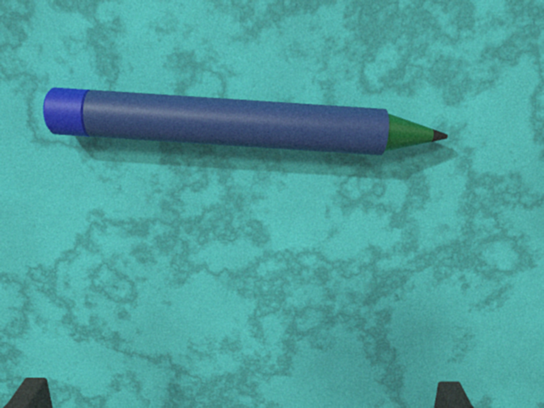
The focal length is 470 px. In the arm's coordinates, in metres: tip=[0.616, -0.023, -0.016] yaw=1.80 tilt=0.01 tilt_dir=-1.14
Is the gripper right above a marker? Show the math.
Marker: pixel (230, 121)
Spot straight below the gripper: (256, 258)
Error right in the picture ≈ -0.009 m
Error up in the picture ≈ 0.063 m
Picture right, in the arm's axes = (cos(yaw), sin(yaw)) = (cos(1.80), sin(1.80)) = (-0.227, 0.974)
Picture up, in the arm's axes = (-sin(yaw), cos(yaw)) = (-0.974, -0.227)
Move = error right * picture right + error up * picture up = -0.009 * (-0.227, 0.974) + 0.063 * (-0.974, -0.227) = (-0.059, -0.023) m
Target = tip + move = (0.616, -0.023) + (-0.059, -0.023) = (0.557, -0.046) m
Distance to move = sqrt((-0.059)^2 + (-0.023)^2) = 0.063 m
Lined up (within 0.02 m)? 0.063 >= 0.02, so no
